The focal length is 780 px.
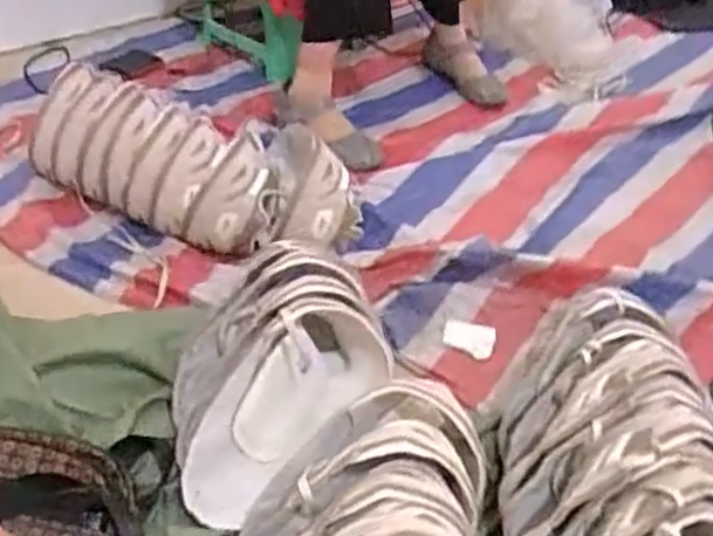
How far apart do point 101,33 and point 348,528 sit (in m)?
1.43

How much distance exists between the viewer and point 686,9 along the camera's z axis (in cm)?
210.3

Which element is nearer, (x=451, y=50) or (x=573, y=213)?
(x=573, y=213)

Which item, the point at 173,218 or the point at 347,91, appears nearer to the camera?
the point at 173,218

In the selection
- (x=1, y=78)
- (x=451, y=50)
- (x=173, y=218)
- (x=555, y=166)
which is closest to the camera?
(x=173, y=218)

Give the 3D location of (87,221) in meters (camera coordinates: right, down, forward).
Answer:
(-0.406, -0.070, 1.199)

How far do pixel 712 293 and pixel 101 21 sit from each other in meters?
1.37

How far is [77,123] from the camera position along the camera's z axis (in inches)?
46.95

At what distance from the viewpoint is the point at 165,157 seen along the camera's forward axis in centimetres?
112.3

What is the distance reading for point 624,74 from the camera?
1618 mm

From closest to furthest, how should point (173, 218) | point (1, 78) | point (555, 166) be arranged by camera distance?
point (173, 218) < point (555, 166) < point (1, 78)

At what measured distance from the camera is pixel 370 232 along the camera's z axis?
3.917 ft

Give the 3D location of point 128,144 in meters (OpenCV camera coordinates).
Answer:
(-0.331, -0.180, 1.147)

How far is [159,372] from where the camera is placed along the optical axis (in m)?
0.92

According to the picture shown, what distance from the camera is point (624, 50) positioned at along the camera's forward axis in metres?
1.67

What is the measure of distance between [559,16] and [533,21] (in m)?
0.06

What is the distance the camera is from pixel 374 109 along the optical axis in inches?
58.40

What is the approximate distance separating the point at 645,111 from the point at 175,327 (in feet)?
3.34

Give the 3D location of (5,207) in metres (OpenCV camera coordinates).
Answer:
(-0.551, -0.095, 1.253)

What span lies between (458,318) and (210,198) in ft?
1.23

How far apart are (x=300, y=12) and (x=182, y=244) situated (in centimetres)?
69.8

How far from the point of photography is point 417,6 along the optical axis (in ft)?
5.72
